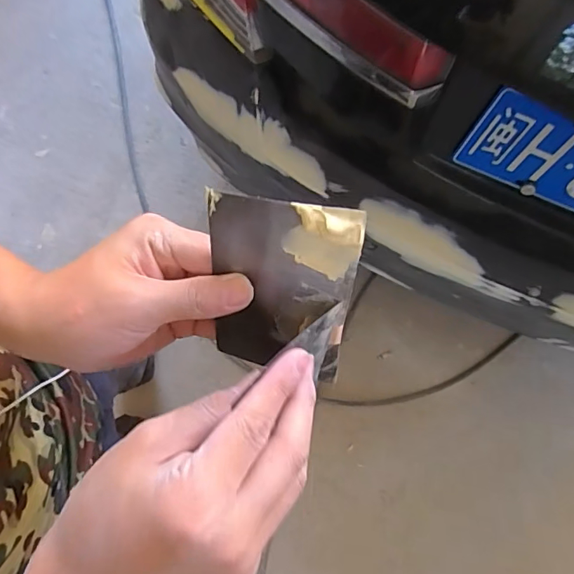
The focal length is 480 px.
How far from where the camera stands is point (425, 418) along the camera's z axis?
4.392 ft

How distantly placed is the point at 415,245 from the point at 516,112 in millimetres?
270

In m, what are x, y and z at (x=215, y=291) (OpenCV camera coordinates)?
(-0.037, 0.002, 0.245)

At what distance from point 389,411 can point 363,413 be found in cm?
7.3

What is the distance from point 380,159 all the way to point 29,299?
0.626 meters

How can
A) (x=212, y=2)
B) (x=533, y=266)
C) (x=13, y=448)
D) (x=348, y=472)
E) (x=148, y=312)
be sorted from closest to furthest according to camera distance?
(x=148, y=312) < (x=13, y=448) < (x=212, y=2) < (x=533, y=266) < (x=348, y=472)

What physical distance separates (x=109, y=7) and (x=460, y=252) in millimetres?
1299

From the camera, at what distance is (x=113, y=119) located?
55.11 inches

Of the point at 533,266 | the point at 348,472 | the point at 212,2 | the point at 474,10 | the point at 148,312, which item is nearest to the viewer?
the point at 148,312

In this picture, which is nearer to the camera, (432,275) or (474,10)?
(474,10)

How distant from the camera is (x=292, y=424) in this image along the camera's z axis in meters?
0.229

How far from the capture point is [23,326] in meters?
0.249

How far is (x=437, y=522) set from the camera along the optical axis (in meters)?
1.308

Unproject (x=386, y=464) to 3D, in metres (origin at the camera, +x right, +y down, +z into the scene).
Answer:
(0.274, 0.490, 1.314)

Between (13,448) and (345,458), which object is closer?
(13,448)

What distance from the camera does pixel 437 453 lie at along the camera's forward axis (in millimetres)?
1332

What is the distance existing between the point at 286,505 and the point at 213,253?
0.130 m

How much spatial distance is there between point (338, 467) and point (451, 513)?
1.109 feet

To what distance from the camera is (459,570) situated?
130.5 centimetres

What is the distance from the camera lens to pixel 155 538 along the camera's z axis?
0.648 ft

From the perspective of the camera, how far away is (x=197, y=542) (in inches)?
7.57

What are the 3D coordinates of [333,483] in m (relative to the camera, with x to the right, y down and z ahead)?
(0.126, 0.540, 1.308)

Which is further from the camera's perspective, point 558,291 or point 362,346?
point 362,346
